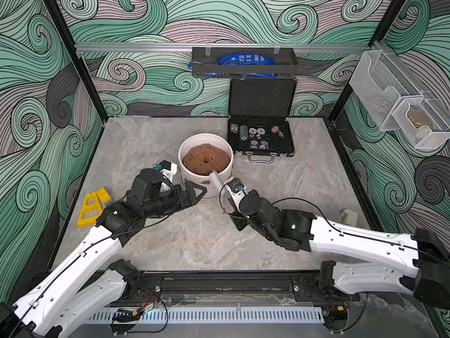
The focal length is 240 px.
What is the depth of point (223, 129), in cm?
118.6
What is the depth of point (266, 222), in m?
0.552
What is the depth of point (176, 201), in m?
0.643
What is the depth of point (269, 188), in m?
0.980
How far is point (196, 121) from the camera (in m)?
1.223
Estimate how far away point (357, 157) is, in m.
1.089
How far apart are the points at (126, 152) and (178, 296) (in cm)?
61.4
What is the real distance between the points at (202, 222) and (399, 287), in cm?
57.7
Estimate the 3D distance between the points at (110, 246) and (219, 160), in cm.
51.5
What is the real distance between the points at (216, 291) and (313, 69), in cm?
95.4
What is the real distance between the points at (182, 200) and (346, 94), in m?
0.953
